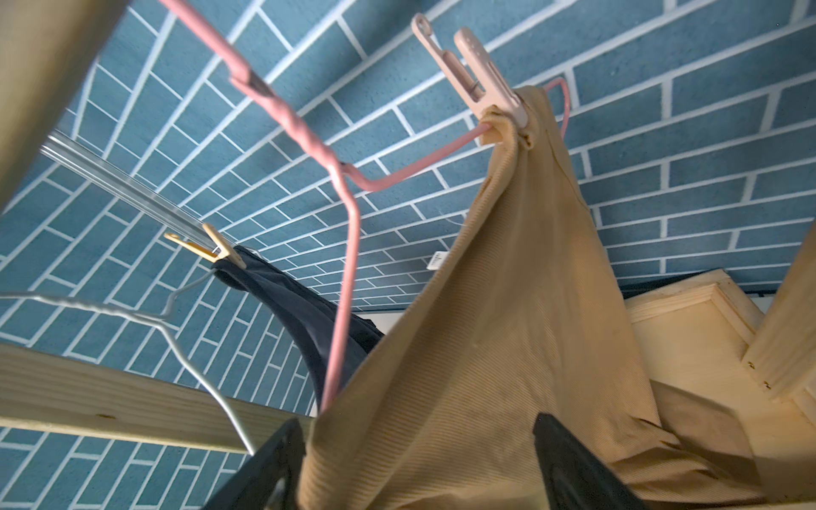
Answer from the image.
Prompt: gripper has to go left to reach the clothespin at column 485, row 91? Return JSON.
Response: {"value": false}

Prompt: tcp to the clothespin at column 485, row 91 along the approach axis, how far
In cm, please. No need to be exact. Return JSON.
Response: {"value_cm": 10}

